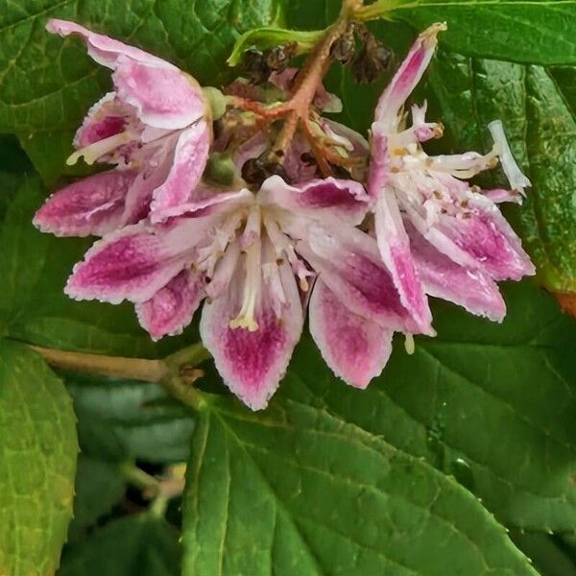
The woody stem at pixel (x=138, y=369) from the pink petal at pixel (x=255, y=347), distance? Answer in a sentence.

From the woody stem at pixel (x=138, y=369) to the pink petal at pixel (x=255, y=347) it is 3 cm.

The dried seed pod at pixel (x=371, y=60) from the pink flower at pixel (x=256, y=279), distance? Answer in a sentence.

From the dried seed pod at pixel (x=371, y=60) to the pink flower at pixel (x=256, y=279) it is 2 cm.

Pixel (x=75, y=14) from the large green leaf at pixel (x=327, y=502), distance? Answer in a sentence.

From pixel (x=75, y=14) to the large green leaf at pixel (x=327, y=502) it is 5 cm.

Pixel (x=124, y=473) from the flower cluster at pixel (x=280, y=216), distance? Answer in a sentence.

From pixel (x=124, y=473) to the flower cluster at pixel (x=280, y=216) it is 8 cm.

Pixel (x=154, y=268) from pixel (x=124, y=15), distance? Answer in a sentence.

From pixel (x=154, y=268) to pixel (x=124, y=15) it is 2 cm.

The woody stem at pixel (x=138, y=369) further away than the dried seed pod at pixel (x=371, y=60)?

Yes

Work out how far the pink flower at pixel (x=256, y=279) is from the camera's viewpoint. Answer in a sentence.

The distance from the camera to the pink flower at pixel (x=256, y=279) is 15 cm.

